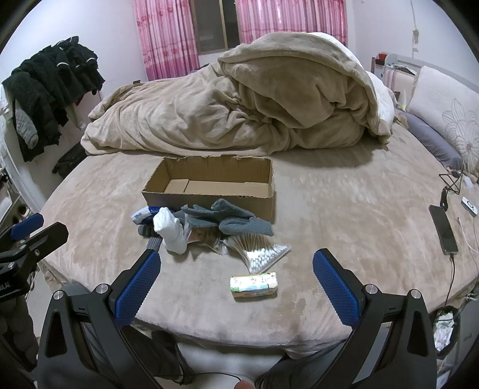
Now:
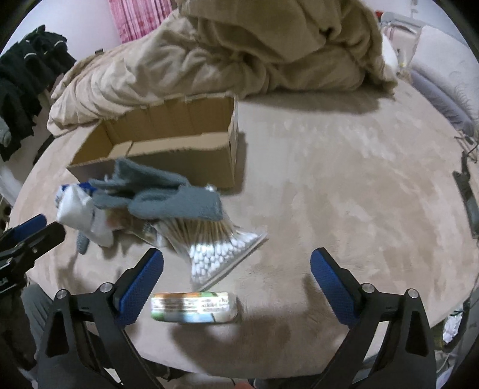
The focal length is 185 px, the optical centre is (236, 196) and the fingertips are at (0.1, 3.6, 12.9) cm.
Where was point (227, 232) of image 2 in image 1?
[270, 244]
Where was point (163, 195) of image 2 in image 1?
[241, 221]
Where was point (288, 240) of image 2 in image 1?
[302, 251]
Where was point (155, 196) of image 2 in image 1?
[237, 221]
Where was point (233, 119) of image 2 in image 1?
[274, 178]
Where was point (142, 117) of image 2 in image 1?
[200, 163]
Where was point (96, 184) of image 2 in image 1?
[187, 210]
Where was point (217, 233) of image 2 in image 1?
[265, 245]
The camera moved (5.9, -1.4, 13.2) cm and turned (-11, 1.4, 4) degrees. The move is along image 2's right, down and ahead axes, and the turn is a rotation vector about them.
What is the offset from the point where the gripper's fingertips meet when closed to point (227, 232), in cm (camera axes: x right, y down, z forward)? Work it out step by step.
Match in image 1: (270, 244)
Lens distortion: too large to triangulate
Depth ≈ 16.4 cm
Right of the camera = (x - centre x) * depth / focal length = (227 - 236) * 16.4 / 185 = -0.8 cm
Down from the camera = (y - centre y) * depth / focal length = (232 - 196) * 16.4 / 185 = 3.2 cm
From the fingertips = (right, down, depth) - fingertips = (-0.8, 3.2, 16.4) - (0.1, 3.6, 12.9) = (-0.9, -0.4, 3.5) cm
Would closing now pinch that exact spot? no
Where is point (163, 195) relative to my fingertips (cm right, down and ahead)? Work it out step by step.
Match in image 1: (241, 221)
Lens distortion: small
Without the rotation = (241, 221) rotated by (11, -1.4, -4) degrees = (237, 185)
Shift in x = 237 - 163 = 74 px
Pixels from centre = 237 - 236 = 1 px
Depth = (focal length * move right - pixels from centre * move ahead) / shift = (185 * 5.9 - 1 * 13.2) / 74 = (1091.5 - 13.2) / 74 = 1078.3 / 74 = 14.6 cm
Right of the camera ≈ -6.2 cm
Down from the camera ≈ -0.1 cm
From the fingertips = (right, down, depth) - fingertips = (-6.2, -0.1, 14.6) - (0.1, 3.6, 12.9) = (-6.3, -3.7, 1.7) cm
Would closing now pinch that exact spot? no
